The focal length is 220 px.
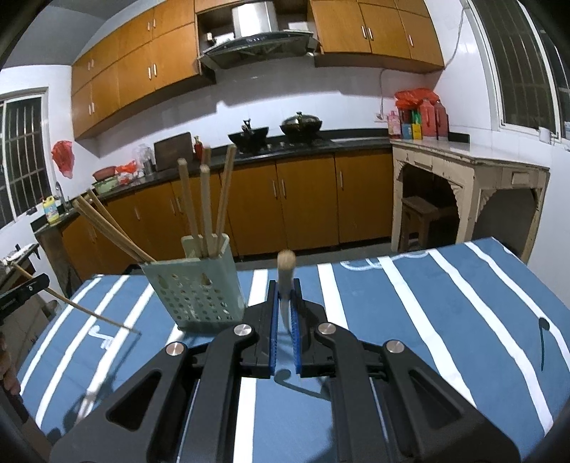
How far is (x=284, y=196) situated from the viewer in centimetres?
146.1

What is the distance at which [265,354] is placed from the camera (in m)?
0.063

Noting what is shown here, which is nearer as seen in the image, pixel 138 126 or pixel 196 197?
pixel 196 197

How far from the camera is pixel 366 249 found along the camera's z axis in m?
1.594

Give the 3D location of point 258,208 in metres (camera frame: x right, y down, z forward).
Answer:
(-0.182, -0.159, 1.502)

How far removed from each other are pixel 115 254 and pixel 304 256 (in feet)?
5.537

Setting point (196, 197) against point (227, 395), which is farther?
point (196, 197)

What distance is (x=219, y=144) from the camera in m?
1.839

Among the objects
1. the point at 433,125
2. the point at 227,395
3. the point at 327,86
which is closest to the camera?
the point at 227,395

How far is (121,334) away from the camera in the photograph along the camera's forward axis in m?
0.304

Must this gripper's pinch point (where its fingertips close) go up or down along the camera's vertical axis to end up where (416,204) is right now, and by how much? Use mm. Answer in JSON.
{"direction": "up", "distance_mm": 189}

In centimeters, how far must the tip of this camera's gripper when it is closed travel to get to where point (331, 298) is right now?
26.1

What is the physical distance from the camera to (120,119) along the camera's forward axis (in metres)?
1.570

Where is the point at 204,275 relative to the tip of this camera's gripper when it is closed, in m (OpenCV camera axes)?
(-0.104, 0.020, 0.137)

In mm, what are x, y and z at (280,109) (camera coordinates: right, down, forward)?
(-32, -1056, 1710)

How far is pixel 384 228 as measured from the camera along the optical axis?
1562 mm

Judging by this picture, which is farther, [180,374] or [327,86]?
[327,86]

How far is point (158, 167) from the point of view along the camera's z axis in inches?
72.58

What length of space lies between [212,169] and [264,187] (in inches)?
14.63

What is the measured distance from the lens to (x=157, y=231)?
1587mm

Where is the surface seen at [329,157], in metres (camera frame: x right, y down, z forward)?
(0.289, -0.470, 1.339)

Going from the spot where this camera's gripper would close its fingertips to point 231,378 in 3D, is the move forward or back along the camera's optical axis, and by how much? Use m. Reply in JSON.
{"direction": "back", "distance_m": 0.080}

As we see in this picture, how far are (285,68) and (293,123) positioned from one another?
2.195 ft

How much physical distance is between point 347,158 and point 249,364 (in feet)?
4.713

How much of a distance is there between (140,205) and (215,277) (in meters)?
1.644

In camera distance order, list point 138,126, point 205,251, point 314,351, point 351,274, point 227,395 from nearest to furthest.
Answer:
point 227,395, point 314,351, point 205,251, point 351,274, point 138,126

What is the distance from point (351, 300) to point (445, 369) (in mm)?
202
